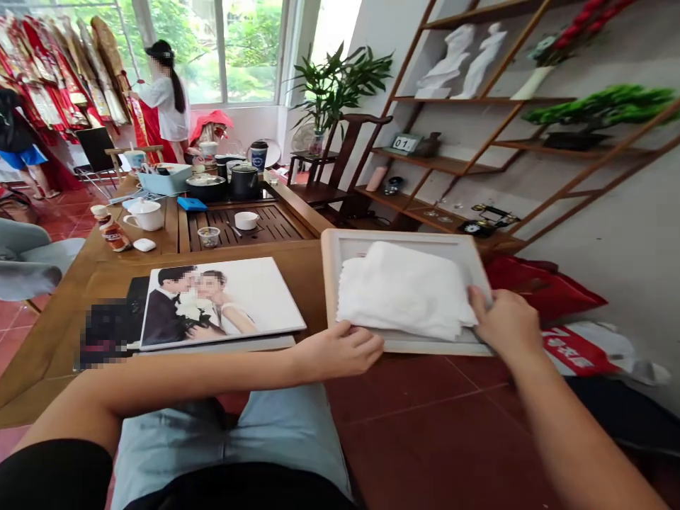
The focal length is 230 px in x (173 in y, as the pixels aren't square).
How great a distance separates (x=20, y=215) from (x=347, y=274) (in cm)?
289.9

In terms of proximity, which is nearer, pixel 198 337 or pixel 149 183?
pixel 198 337

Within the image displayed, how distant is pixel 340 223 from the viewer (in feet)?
7.257

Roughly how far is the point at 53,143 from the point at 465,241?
3832mm

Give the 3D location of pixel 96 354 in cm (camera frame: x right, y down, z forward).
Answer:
(-36.7, 21.6, 23.7)

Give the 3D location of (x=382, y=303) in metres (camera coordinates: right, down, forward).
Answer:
(0.055, 0.092, 0.380)

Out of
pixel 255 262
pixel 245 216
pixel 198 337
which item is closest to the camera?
pixel 198 337

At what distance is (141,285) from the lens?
1.111 feet

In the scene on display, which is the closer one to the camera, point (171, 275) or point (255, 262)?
point (171, 275)

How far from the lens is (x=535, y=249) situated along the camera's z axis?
1774 mm

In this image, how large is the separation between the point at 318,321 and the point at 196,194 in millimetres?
891

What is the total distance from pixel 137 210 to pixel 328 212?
1.916 meters

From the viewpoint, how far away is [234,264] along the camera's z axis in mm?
425

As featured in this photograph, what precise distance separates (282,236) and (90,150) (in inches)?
98.35

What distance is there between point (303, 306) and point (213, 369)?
0.820 ft

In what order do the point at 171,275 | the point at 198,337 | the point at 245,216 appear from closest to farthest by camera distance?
the point at 198,337 → the point at 171,275 → the point at 245,216

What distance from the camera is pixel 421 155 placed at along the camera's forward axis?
170.4 centimetres

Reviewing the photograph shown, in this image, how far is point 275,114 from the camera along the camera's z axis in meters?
2.993

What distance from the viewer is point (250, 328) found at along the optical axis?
0.323 m

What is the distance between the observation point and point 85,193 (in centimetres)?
198.4

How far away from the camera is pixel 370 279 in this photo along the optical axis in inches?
15.58

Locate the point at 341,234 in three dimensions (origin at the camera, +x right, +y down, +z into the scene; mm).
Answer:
(1, -47, 444)
